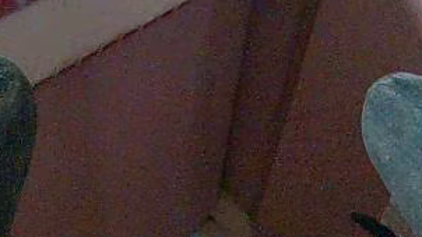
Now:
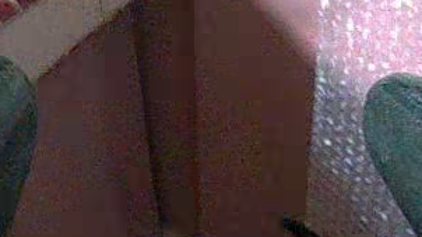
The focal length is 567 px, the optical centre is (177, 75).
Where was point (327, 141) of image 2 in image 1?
out of view
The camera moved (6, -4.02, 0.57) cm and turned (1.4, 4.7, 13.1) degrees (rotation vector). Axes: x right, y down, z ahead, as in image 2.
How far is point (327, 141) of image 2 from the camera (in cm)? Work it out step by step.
Match in image 1: out of view, so can't triangulate
Depth by eye ≈ 44.2 cm
